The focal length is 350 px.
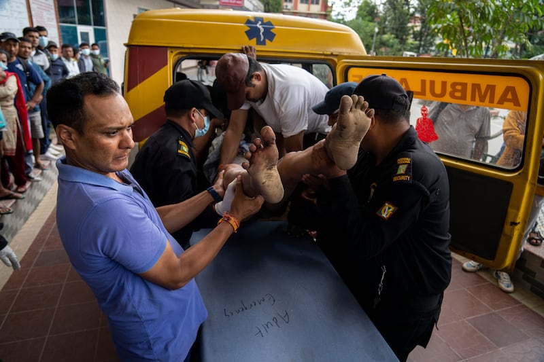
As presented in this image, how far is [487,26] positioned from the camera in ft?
14.6

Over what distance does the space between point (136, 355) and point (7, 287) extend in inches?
96.8

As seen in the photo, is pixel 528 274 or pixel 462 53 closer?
pixel 528 274

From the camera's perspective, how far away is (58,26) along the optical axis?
9.70m

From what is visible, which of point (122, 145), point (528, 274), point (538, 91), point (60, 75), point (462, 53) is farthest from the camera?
point (60, 75)

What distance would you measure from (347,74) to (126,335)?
7.21ft

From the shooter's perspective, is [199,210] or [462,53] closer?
[199,210]

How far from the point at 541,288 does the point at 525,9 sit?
9.35ft

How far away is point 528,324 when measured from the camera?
8.93ft

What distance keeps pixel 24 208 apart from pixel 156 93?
2900 millimetres

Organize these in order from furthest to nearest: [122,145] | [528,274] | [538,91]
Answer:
[528,274] > [538,91] > [122,145]

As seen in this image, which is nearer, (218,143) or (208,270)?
(208,270)

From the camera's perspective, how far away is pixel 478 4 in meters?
3.97

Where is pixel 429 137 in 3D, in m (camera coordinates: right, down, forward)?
(1.03, -0.29, 2.27)

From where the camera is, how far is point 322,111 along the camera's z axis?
197 centimetres

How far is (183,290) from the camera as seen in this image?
127 centimetres

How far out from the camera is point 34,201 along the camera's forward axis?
4.45 meters

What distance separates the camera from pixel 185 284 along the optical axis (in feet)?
3.78

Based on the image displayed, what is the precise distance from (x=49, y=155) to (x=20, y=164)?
1.59 meters

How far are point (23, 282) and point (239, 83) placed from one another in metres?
2.59

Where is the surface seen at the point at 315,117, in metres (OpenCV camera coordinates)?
(0.32, -0.46, 2.51)

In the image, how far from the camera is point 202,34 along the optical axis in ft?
8.34

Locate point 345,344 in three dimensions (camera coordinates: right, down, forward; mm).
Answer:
(280, 628, 1329)
